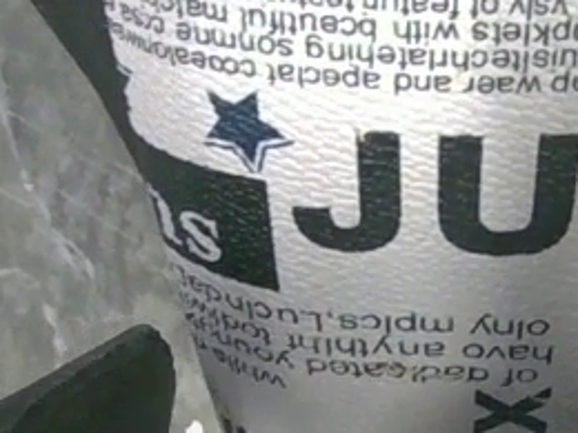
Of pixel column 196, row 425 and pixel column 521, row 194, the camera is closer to pixel column 521, row 194.
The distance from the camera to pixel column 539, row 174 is 9.5 centimeters.
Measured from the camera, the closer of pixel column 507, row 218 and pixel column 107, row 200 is pixel column 507, row 218.
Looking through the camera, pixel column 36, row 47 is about 36.3 centimeters away.
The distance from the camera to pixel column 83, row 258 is 35.4 centimeters.
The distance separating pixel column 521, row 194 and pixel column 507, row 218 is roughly 0.3 centimeters.
